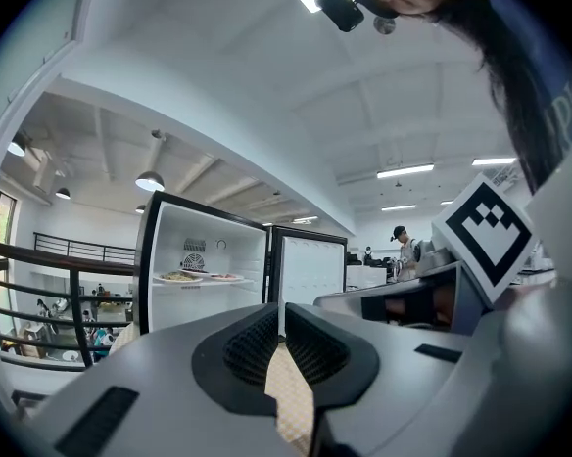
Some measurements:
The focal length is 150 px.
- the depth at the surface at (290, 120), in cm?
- around 247.7 centimetres
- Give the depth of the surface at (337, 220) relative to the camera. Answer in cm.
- around 406.8 centimetres
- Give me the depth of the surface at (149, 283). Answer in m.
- around 0.241 metres
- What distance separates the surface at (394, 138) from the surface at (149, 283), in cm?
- around 417.7 centimetres
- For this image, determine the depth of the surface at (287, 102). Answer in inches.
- around 87.6 inches
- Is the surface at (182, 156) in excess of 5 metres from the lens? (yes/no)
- no
